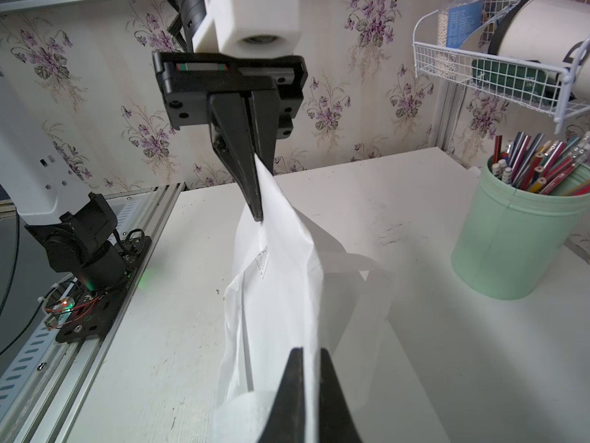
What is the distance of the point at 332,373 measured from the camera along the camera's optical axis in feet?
0.258

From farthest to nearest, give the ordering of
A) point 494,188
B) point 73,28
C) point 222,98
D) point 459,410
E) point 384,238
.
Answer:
point 73,28
point 384,238
point 494,188
point 459,410
point 222,98

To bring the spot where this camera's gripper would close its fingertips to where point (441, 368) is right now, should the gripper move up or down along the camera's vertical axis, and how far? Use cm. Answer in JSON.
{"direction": "down", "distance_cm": 10.8}

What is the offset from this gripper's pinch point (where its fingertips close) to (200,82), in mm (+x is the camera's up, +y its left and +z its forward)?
(130, 63, 60)

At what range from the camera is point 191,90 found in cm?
15.3

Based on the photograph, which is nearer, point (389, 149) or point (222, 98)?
point (222, 98)

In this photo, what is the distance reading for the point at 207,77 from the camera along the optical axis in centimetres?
15.8

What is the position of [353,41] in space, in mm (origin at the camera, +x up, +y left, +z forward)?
(377, -132, 549)

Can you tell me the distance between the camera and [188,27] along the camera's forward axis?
177mm

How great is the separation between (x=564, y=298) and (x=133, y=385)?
0.569m

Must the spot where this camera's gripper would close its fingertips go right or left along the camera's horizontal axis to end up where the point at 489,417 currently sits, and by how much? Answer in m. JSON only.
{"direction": "right", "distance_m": 0.191}

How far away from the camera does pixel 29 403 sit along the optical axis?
321 millimetres

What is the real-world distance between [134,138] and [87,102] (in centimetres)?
10.5

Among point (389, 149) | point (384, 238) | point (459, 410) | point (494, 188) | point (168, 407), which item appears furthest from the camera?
point (389, 149)

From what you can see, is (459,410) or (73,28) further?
(73,28)

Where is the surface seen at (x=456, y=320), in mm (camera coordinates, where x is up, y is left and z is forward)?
(-120, -212, 316)

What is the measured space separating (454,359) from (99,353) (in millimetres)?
466

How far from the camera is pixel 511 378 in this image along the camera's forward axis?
10.30 inches

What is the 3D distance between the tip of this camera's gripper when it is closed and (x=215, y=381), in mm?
270

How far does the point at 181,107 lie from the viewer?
16.3 cm

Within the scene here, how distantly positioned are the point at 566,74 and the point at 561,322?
0.877 ft

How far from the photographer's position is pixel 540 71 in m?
0.253

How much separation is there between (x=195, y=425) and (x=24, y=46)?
2.348 ft

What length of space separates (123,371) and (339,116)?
2.065ft

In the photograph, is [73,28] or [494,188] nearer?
[494,188]

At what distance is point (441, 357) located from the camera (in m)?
0.287

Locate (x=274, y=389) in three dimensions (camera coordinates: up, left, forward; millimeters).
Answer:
(-134, 17, 214)
